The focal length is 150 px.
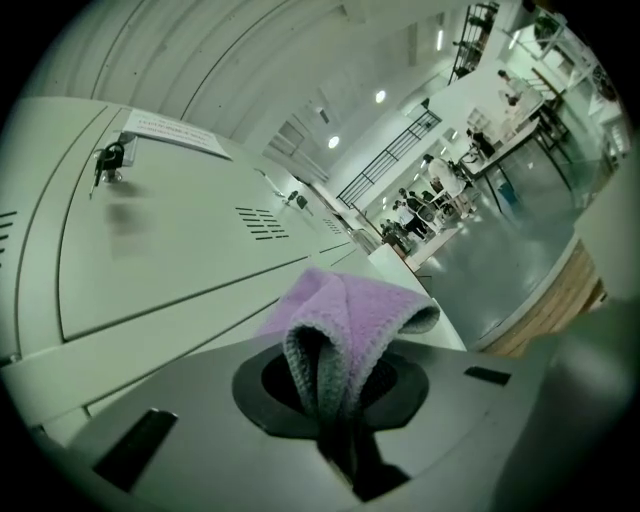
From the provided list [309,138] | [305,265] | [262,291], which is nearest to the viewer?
[262,291]

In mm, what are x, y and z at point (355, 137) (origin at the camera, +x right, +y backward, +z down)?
(1319, -5232, -4808)

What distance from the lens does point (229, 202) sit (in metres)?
0.17

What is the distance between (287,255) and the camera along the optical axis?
18.9cm

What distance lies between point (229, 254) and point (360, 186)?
6.70 m

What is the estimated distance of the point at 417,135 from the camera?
4609 millimetres

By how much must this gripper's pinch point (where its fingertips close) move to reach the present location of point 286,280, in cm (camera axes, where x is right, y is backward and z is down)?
(-4.7, -4.7, -2.5)

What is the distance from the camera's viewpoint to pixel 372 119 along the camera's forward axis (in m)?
4.70

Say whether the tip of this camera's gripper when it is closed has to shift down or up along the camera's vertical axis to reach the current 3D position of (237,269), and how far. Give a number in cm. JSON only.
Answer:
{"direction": "up", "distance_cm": 4.0}

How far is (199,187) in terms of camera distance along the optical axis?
142mm

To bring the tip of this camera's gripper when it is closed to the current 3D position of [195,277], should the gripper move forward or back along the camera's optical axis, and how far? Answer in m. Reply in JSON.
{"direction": "back", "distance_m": 0.023}

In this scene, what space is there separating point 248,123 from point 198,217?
1516mm

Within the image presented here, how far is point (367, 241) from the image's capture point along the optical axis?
251.8cm

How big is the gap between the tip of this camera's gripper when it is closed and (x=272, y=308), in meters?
0.05

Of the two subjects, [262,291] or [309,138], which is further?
[309,138]

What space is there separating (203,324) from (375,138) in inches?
287.13

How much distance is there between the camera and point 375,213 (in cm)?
634.0

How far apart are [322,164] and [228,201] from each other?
21.472 feet

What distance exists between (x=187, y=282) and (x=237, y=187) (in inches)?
7.13

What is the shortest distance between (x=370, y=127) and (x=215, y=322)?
755.2cm

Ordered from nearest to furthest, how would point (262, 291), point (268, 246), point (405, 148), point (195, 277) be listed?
point (195, 277) → point (262, 291) → point (268, 246) → point (405, 148)

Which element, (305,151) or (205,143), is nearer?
(205,143)

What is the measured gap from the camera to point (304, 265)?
0.20 m

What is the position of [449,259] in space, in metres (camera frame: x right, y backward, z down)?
(2.048, -2.032, 0.090)

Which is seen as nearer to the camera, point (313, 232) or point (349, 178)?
point (313, 232)

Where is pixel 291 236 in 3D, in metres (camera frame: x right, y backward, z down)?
(-0.049, -0.229, -0.027)

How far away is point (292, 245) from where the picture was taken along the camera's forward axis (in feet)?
0.70
